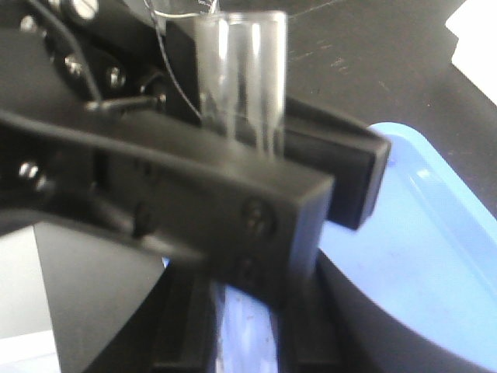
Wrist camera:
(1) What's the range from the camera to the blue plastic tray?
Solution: approximately 33.9 cm
